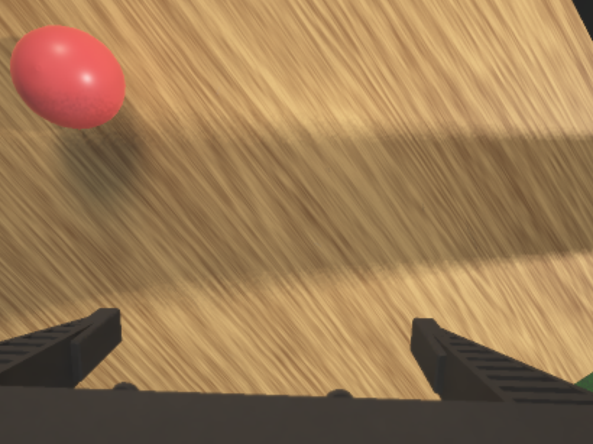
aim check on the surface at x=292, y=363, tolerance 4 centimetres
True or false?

False

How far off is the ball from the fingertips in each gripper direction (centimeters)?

Left 7.6 centimetres; up 8.4 centimetres; forward 3.1 centimetres

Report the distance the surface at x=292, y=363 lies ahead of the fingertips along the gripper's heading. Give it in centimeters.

7.5 centimetres

